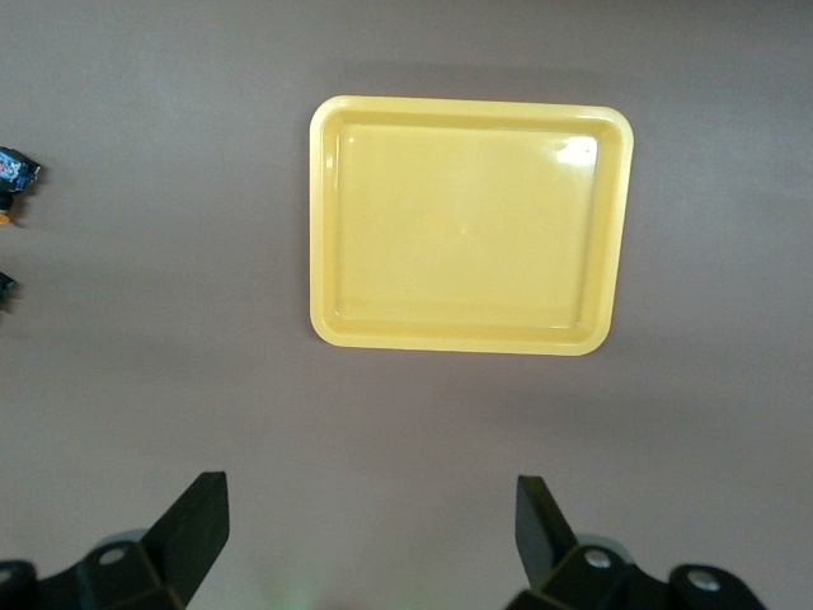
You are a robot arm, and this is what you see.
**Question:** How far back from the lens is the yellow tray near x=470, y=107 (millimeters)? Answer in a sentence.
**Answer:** From where the picture was taken, the yellow tray near x=470, y=107 is about 496 mm away.

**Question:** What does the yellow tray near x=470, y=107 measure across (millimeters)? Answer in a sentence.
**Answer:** For the yellow tray near x=470, y=107, the width is 331 mm.

